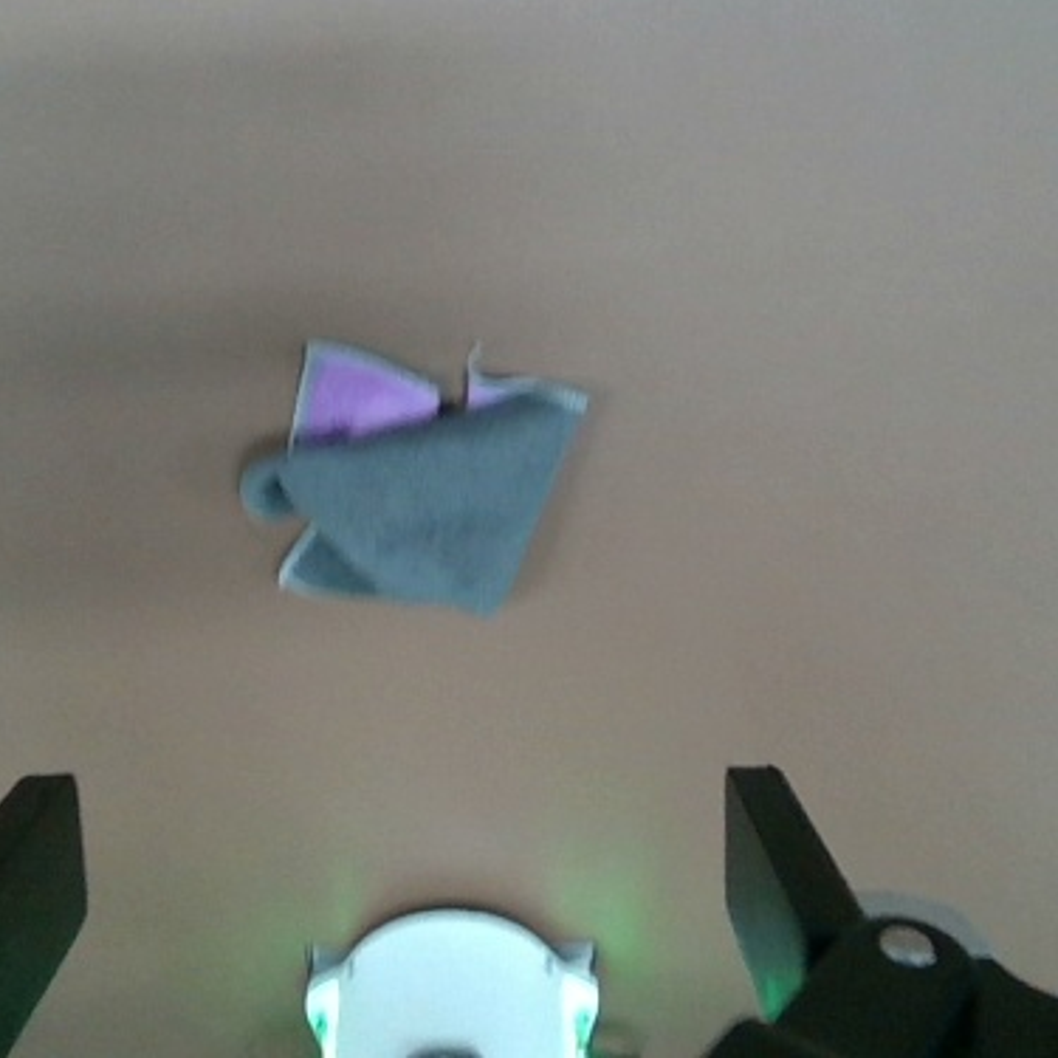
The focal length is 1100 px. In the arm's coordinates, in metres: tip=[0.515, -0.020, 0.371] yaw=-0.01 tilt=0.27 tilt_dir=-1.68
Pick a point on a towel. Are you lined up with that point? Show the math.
Towel: at (421, 486)
Going straight down, the gripper lands at: (469, 213)
Error right in the picture ≈ -0.025 m
Error up in the picture ≈ -0.128 m
Picture right, in the arm's axes = (cos(yaw), sin(yaw)) = (cos(-0.01), sin(-0.01)) = (1.000, -0.010)
Picture up, in the arm's axes = (-sin(yaw), cos(yaw)) = (0.010, 1.000)
Move = error right · picture right + error up · picture up = -0.025 · (1.000, -0.010) + (-0.128) · (0.010, 1.000) = (-0.026, -0.128) m
New position = tip + move = (0.515, -0.020) + (-0.026, -0.128) = (0.489, -0.148) m
Length of the move = √((-0.026)² + (-0.128)²) = 0.131 m
Lined up (within 0.02 m)? 0.131 ≥ 0.02, so no
